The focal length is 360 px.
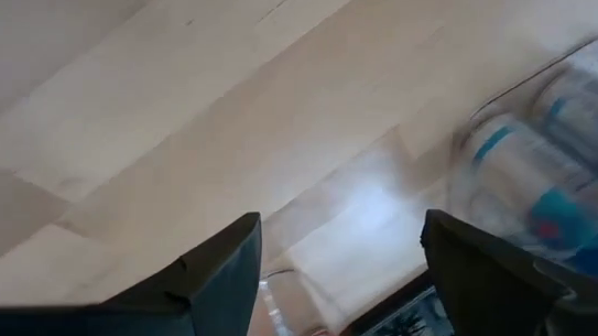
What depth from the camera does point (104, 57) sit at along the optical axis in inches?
5.15

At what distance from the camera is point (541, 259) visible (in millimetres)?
72

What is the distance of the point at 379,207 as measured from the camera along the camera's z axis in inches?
11.32

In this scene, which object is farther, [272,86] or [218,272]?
[272,86]

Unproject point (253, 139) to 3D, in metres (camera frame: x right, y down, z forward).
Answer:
(-0.023, -0.015, 0.186)

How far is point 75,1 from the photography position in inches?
4.58

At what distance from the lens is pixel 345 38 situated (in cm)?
17.0

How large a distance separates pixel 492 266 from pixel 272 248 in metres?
0.197

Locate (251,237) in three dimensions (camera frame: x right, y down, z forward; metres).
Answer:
(-0.012, 0.017, 0.089)

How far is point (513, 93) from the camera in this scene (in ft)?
0.852

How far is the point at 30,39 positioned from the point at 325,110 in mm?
128

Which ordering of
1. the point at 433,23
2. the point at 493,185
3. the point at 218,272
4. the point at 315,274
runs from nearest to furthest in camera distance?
the point at 218,272
the point at 433,23
the point at 493,185
the point at 315,274

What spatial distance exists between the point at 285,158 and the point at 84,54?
4.28 inches

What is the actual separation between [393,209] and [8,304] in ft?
0.847

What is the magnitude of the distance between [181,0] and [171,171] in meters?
0.080

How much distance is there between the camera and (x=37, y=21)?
0.380 feet

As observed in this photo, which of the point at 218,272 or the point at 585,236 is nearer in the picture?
the point at 218,272

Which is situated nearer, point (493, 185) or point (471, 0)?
point (471, 0)

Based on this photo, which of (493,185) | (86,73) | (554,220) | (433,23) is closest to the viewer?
(86,73)

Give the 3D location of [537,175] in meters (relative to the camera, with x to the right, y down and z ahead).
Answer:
(0.156, 0.005, 0.227)

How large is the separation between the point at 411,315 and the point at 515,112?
290 mm

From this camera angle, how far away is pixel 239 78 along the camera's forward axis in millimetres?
160

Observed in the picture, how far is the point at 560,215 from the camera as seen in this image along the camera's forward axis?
0.214 m
